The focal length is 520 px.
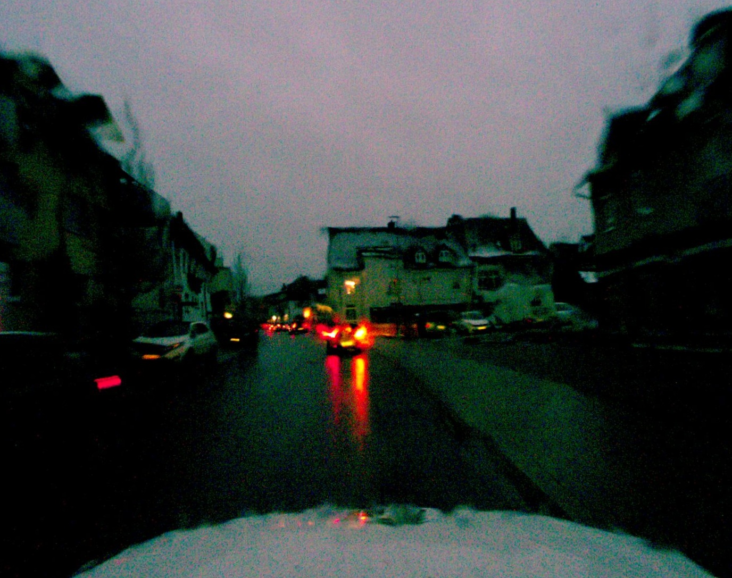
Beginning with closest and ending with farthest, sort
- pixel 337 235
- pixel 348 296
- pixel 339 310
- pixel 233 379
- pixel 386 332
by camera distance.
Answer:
pixel 233 379 → pixel 386 332 → pixel 348 296 → pixel 337 235 → pixel 339 310

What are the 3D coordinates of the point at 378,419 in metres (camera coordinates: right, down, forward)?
(0.21, 1.97, 7.82)

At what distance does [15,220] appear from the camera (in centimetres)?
1617

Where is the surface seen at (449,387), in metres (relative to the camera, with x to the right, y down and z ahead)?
(1.75, 2.02, 10.62)

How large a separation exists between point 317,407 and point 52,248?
13.7 meters

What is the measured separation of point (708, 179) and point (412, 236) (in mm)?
45708

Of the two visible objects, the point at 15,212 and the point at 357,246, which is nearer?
the point at 15,212

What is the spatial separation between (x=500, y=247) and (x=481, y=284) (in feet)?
17.0

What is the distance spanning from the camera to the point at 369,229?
6117 cm

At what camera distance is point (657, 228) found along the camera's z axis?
58.1ft

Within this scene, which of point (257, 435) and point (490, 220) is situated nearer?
point (257, 435)

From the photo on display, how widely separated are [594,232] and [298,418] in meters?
18.8

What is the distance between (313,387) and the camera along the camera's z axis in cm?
1156

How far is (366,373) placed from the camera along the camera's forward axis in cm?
2342

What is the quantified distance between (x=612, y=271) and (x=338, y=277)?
122 ft

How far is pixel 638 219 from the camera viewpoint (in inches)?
746

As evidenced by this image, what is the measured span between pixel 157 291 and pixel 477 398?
83.1ft

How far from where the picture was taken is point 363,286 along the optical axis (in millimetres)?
55709

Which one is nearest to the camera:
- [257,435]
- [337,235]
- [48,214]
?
[257,435]

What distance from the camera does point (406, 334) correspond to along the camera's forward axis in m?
34.5

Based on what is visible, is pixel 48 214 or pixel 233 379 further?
pixel 233 379

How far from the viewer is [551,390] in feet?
30.9

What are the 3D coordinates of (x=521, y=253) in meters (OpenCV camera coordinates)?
(18.40, -4.12, 60.44)
